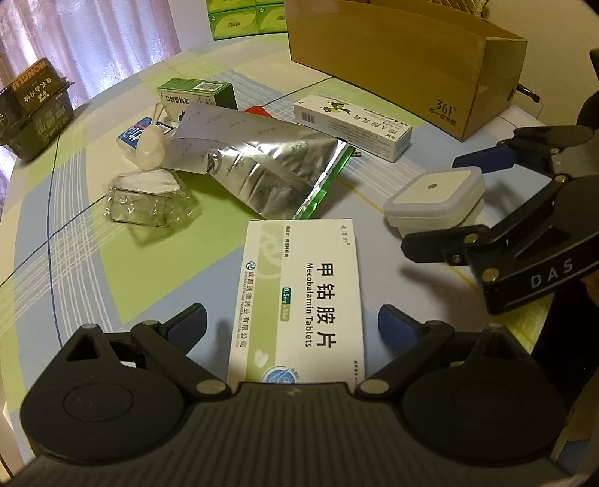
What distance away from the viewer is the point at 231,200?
0.241 meters

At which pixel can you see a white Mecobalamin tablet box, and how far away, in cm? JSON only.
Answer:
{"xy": [303, 285], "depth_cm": 16.0}

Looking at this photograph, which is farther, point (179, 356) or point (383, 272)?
point (383, 272)

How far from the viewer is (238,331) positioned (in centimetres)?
14.6

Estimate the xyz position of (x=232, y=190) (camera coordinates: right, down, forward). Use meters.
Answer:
(-0.047, -0.038, 0.209)

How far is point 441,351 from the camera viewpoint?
0.249 feet

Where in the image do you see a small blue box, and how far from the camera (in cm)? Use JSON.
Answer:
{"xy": [130, 135], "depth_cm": 27.8}

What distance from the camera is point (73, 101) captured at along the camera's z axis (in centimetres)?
97.3

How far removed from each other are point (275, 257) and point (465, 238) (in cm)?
11.0

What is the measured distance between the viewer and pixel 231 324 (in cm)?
17.5

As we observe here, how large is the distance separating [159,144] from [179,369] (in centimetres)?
25.1

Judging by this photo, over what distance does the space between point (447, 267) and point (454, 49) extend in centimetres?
21.8

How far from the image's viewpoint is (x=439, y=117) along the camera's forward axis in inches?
10.76

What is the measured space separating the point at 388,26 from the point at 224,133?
0.758 feet

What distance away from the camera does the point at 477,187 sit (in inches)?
6.08

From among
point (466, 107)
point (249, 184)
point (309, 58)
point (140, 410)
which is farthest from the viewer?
point (309, 58)

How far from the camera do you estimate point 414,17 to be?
205 millimetres

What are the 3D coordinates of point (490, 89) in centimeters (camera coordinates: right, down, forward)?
(22.7, -17.4, 23.0)

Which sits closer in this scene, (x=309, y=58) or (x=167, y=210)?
(x=167, y=210)
